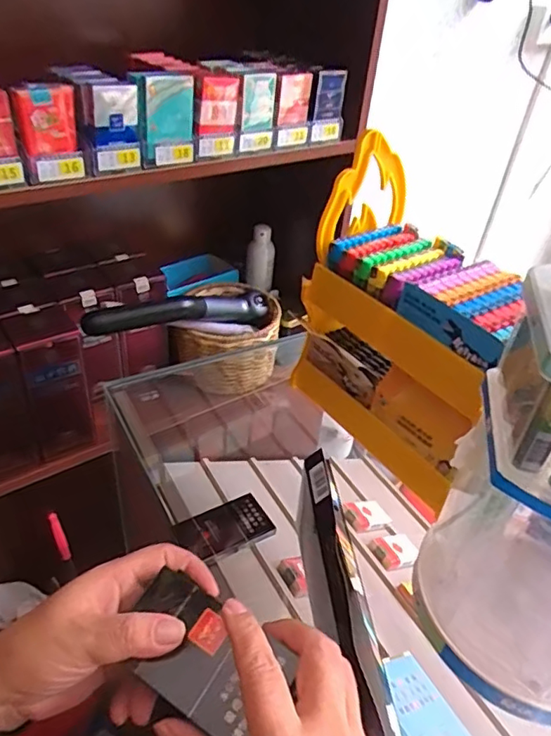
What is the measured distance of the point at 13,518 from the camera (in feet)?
2.863

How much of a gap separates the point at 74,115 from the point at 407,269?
455mm

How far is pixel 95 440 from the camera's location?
91.9 centimetres

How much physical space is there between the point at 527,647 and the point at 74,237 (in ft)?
3.566

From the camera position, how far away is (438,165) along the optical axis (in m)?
1.630

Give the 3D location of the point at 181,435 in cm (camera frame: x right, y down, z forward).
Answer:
(-17.5, 12.5, 102.0)

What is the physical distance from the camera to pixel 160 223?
1.252 m

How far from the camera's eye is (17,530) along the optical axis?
2.902 ft

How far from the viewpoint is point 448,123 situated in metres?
1.548

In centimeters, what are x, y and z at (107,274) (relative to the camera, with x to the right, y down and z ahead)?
(-30.2, -16.7, 98.5)

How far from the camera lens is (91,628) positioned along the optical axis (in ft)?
0.959

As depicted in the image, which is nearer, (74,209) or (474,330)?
(474,330)

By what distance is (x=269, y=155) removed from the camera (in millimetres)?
843

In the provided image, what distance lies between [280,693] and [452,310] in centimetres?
39.6

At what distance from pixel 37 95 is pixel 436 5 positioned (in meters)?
1.025

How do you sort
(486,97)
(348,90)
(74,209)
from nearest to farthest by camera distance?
(348,90) → (74,209) → (486,97)

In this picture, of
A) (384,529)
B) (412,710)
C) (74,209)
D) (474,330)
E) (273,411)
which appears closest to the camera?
(474,330)

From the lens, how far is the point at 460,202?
5.855 ft

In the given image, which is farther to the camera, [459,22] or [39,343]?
[459,22]

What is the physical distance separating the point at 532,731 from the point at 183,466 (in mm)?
684

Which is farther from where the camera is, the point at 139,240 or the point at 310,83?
the point at 139,240

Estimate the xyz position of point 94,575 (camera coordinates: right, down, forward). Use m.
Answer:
(-0.110, 0.125, 0.327)

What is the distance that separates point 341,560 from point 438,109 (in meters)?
1.385
